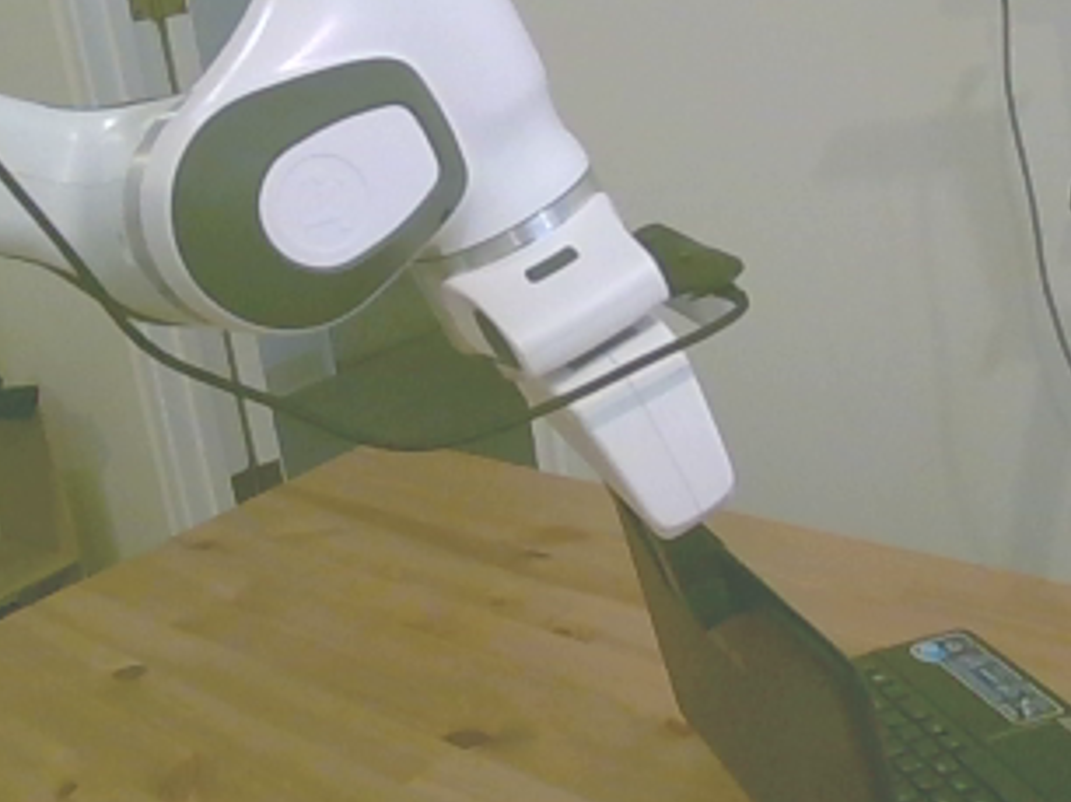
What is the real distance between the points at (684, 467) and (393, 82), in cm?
17.8
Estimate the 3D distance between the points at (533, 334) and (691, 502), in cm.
8.8
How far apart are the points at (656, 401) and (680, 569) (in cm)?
12.4
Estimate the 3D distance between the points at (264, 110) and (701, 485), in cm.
21.0
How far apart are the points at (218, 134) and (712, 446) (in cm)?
21.2
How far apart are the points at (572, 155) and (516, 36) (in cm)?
5.3
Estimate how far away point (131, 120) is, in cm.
55.0
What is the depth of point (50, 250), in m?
0.550
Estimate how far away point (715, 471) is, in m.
0.521
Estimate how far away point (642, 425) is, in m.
0.511
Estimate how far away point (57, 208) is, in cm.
54.6
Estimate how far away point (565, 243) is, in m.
0.539
